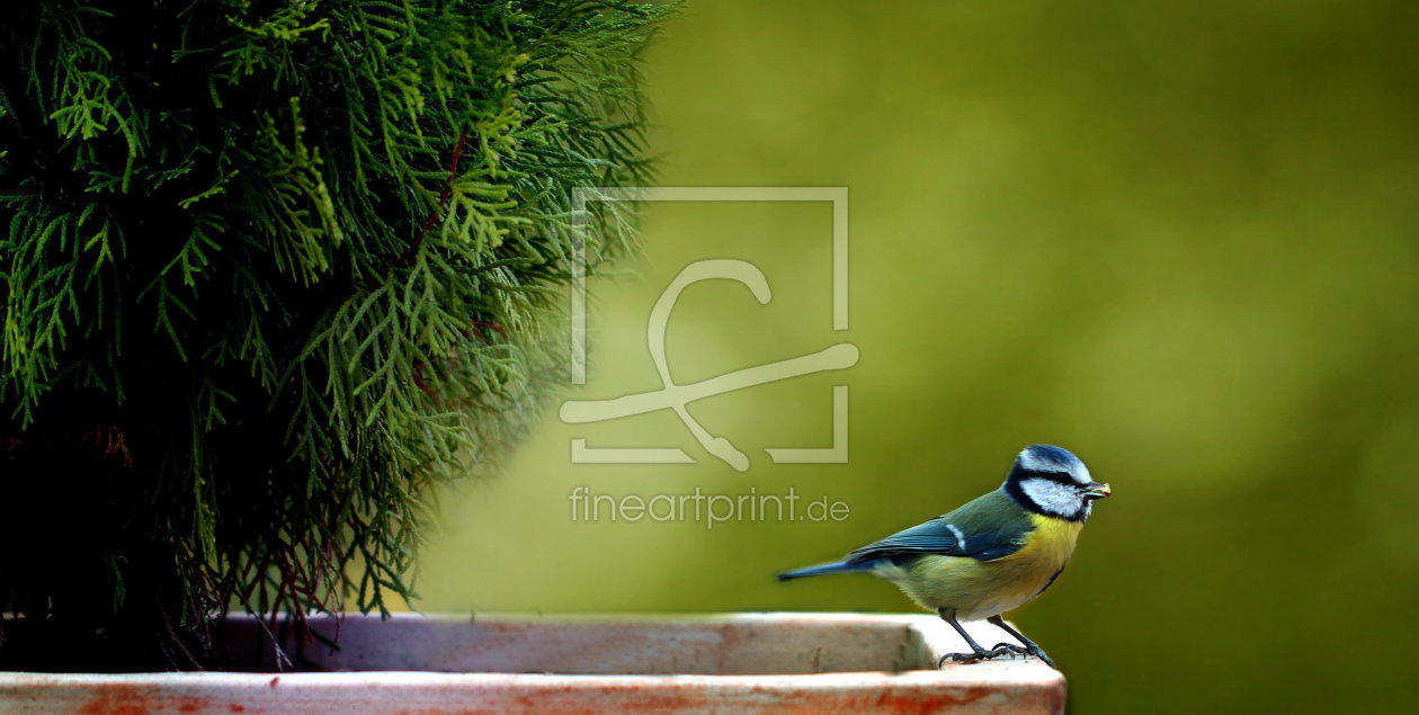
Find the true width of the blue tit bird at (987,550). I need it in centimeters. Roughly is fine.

About 6 cm across.

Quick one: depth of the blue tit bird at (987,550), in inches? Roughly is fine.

Estimated at 24 in.

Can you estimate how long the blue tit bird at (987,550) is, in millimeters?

I'd guess 110 mm.

